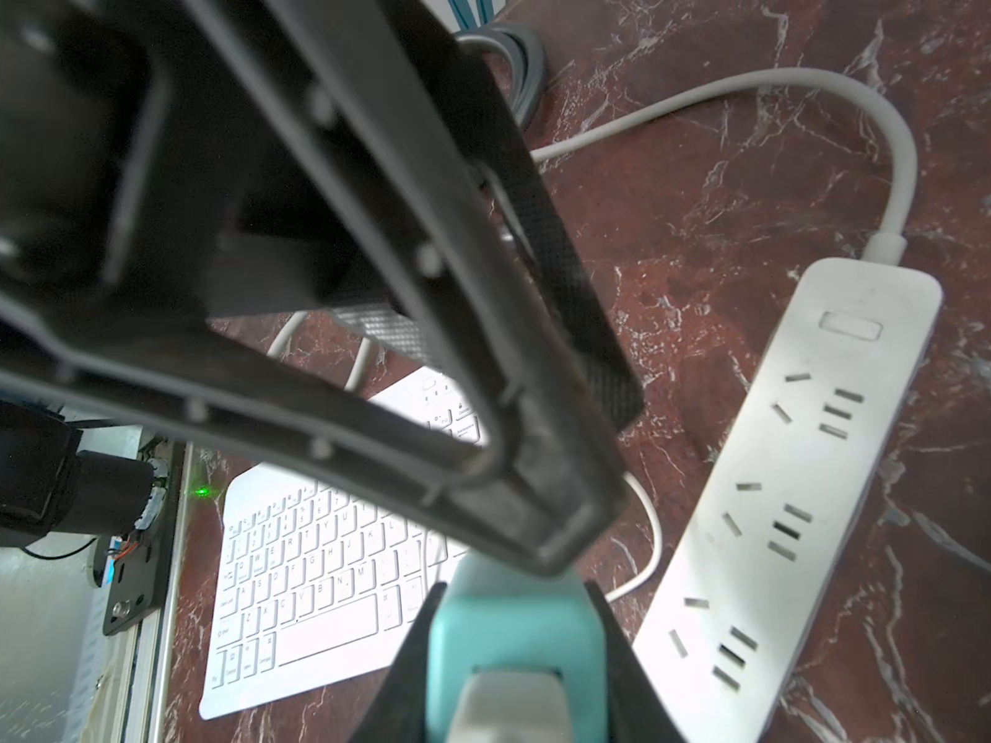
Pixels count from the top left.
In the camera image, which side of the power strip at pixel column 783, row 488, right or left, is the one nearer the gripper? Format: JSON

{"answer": "left"}

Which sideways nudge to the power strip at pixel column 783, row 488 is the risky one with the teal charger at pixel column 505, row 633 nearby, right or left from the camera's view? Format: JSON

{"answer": "left"}

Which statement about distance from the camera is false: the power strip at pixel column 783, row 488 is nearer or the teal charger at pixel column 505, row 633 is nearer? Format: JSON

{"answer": "the power strip is nearer"}

